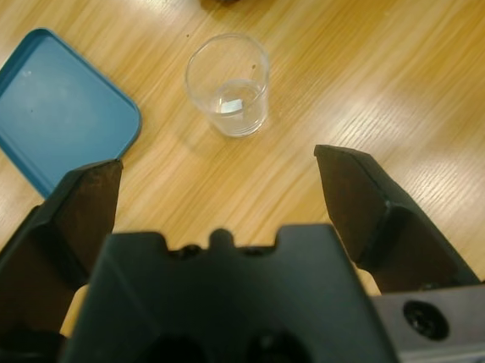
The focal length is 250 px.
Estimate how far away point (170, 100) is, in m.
0.31
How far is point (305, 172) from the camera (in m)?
0.27
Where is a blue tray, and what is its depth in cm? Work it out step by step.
Position in the image: (57, 117)
Opposite edges: (15, 163), (95, 70)
Span in pixels = √((95 − 15)² + (163 − 70)²) = 123 px
Physical span ≈ 17.2 cm
Depth = focal length × physical span / span in pixels = 250 × 17.2 / 123 = 35.0 cm
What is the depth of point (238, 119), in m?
0.24
